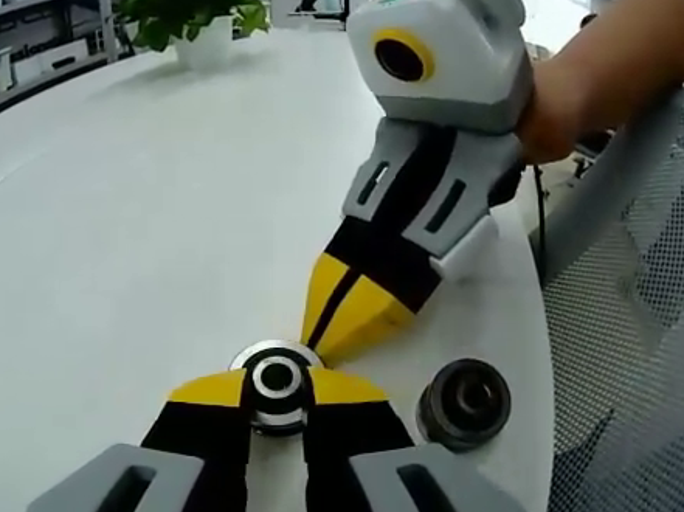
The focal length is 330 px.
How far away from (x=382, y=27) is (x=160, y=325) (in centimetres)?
17.7

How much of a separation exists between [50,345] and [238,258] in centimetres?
13.2

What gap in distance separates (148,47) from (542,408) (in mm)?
854

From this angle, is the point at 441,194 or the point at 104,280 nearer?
the point at 441,194

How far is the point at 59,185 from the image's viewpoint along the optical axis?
9.46 inches

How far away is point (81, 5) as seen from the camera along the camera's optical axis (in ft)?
4.525

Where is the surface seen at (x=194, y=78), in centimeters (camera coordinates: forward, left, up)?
(54.8, 29.1, 36.0)

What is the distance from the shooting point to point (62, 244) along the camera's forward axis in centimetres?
18.3

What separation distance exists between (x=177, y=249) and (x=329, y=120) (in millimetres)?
265

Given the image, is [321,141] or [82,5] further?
[82,5]

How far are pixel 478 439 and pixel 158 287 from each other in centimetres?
18.6

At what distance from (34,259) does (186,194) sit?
14.1 centimetres

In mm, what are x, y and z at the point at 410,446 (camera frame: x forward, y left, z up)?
(69, -18, -46)

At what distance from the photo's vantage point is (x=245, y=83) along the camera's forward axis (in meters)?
0.512

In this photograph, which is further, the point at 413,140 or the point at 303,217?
the point at 303,217

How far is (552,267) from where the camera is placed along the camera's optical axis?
22.8 centimetres

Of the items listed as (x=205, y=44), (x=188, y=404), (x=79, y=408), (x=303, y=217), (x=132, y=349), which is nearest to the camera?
(x=188, y=404)

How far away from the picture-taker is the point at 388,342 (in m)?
0.166

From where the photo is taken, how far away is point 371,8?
4.10 inches

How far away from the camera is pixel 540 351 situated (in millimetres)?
165

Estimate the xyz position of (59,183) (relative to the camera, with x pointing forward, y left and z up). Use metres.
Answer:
(0.242, 0.290, 0.069)

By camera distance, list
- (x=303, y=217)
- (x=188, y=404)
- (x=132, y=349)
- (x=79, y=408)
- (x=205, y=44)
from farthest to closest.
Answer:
(x=205, y=44)
(x=303, y=217)
(x=132, y=349)
(x=79, y=408)
(x=188, y=404)

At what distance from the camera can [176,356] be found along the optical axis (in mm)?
143
